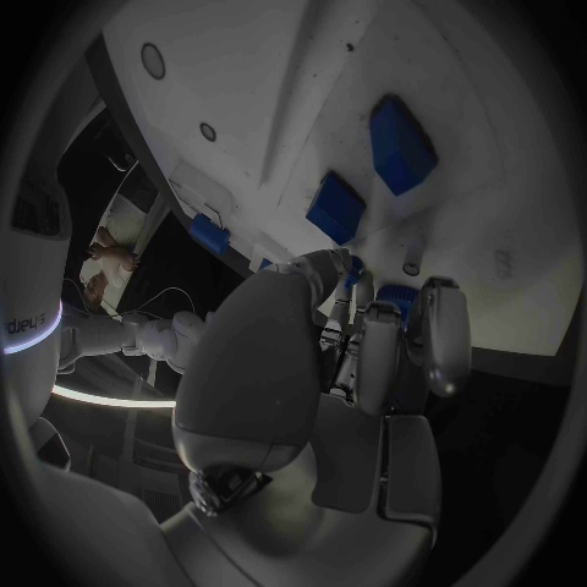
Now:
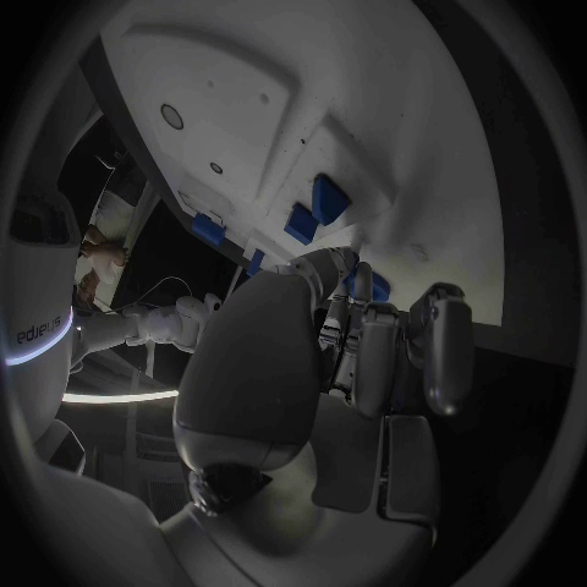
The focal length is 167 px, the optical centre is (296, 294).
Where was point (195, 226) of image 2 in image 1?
[193, 229]
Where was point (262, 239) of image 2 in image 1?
[270, 245]
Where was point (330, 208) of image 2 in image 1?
[412, 156]
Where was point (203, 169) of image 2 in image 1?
[193, 139]
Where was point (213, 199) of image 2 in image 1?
[209, 189]
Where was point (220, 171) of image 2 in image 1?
[214, 137]
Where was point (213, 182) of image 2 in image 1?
[209, 165]
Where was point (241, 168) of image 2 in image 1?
[241, 118]
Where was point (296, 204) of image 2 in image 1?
[329, 174]
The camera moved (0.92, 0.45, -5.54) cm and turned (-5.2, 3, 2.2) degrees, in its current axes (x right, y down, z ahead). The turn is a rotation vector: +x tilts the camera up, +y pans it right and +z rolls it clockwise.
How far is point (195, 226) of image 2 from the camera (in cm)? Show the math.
In image 1: (193, 229)
Lens distortion: too large to triangulate
Estimated depth ≈ 25.7 cm
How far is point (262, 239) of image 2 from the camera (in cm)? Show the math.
In image 1: (270, 245)
Lens distortion: too large to triangulate
Estimated depth ≈ 23.7 cm
